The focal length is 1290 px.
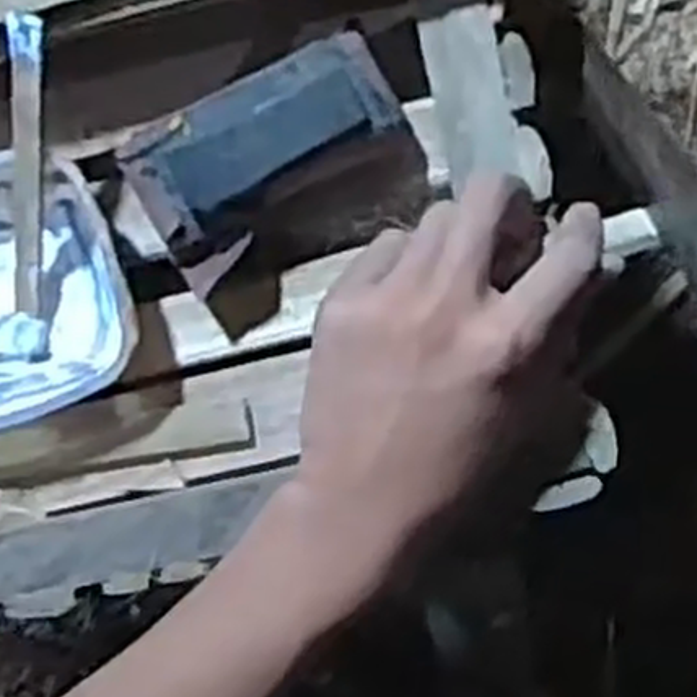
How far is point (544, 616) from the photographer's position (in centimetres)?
90.2

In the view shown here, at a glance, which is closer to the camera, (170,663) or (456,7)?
(170,663)

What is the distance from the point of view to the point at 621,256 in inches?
18.33

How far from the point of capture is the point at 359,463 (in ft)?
1.458

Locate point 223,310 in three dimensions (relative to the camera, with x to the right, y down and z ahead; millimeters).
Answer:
(-49, -14, 511)

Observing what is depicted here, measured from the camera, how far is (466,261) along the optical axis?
1.406 ft

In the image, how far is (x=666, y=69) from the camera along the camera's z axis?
2.860 ft

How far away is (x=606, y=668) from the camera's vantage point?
900 millimetres

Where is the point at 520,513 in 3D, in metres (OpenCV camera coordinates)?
(0.120, 0.116, 0.892)

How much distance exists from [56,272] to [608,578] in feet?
1.749

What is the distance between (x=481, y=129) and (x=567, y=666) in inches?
20.88

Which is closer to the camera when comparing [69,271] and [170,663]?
[170,663]

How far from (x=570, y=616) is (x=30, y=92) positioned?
1.933 ft

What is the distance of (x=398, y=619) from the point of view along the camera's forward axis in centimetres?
82.6

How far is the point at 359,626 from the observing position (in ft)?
2.694

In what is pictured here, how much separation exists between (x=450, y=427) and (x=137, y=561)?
5.62 inches

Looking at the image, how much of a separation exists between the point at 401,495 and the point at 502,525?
0.469 metres

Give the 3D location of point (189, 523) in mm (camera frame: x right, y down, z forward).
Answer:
(-61, 68, 492)

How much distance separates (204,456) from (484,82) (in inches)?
7.04

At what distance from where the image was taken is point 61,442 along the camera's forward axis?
51.5 cm
